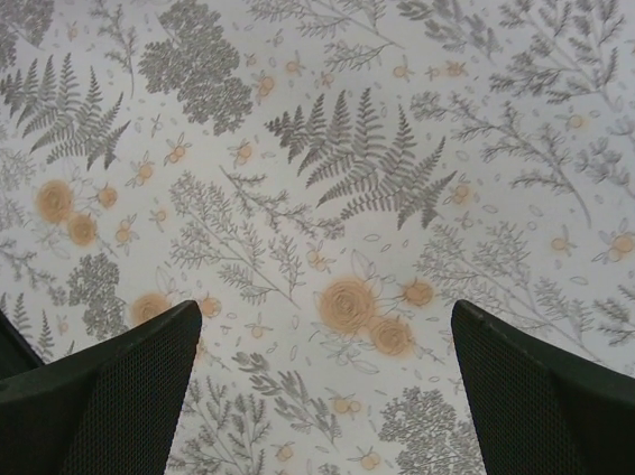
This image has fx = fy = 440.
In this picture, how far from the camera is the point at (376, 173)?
34.5 centimetres
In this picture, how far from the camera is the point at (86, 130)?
41.1 centimetres
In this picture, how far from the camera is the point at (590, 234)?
30.6 centimetres
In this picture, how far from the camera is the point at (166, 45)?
39.7 centimetres
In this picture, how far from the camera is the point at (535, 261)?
31.4 centimetres
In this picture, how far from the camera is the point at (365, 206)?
34.6 centimetres
